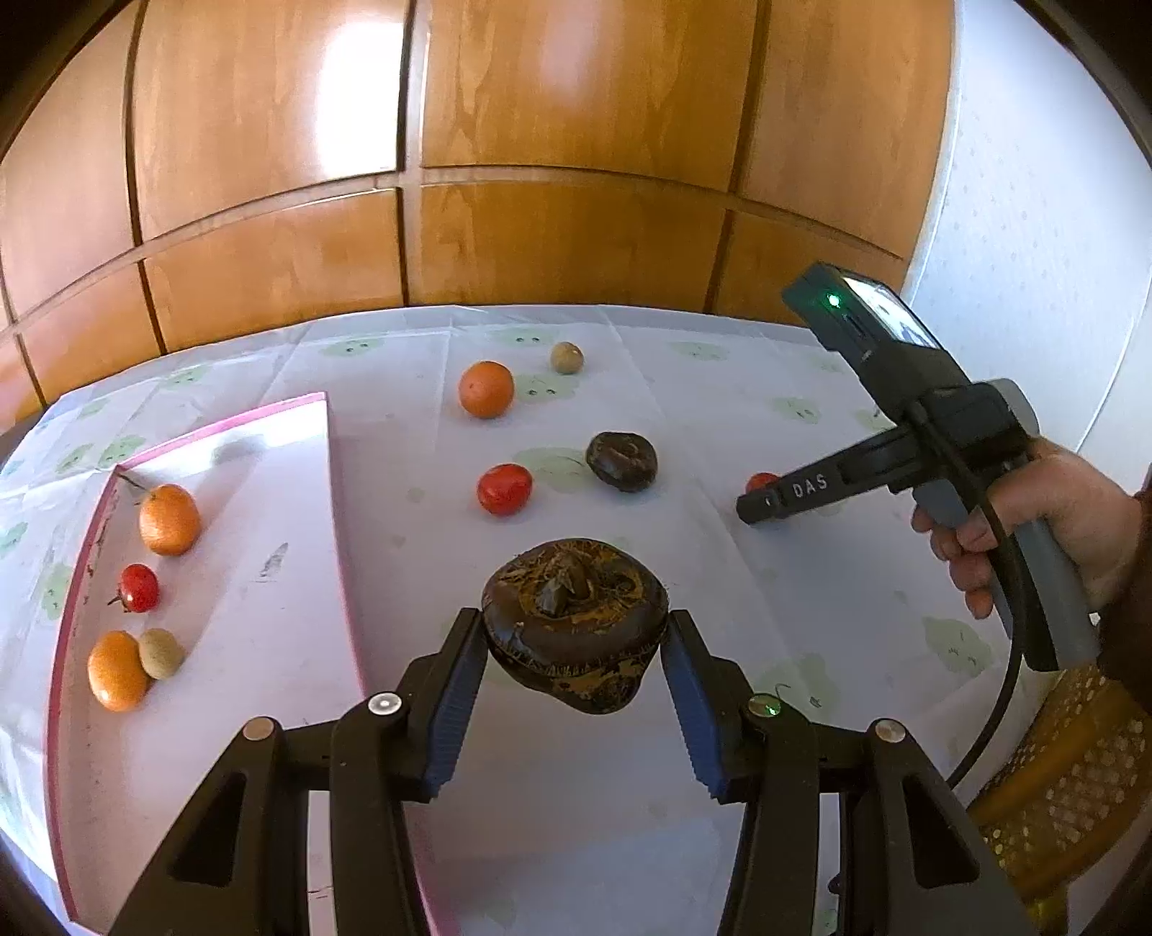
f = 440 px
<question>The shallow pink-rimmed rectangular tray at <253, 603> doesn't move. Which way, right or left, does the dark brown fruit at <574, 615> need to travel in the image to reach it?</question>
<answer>Left</answer>
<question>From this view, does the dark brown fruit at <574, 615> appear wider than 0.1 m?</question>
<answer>No</answer>
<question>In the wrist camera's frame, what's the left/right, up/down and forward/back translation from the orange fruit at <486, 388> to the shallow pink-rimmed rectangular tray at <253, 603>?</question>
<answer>Left 0.097 m, down 0.123 m and back 0.113 m</answer>
